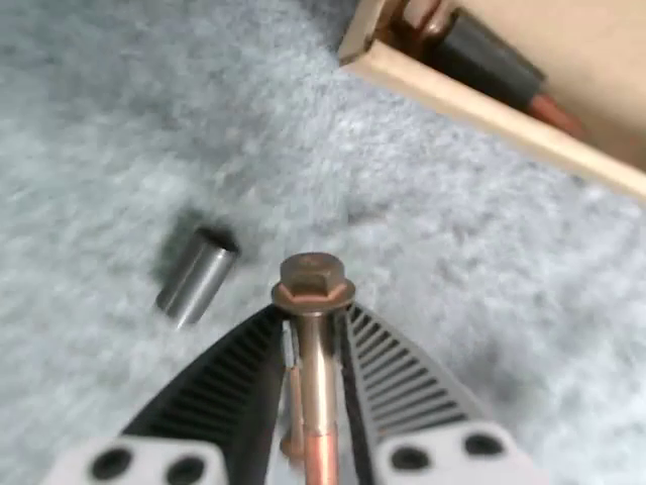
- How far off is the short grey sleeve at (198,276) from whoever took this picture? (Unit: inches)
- 6 in
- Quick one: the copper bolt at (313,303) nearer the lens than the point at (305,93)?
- yep
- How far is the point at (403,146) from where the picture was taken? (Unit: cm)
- 16 cm
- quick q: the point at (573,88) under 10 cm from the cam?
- nope
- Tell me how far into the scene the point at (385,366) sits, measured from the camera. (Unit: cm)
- 10 cm
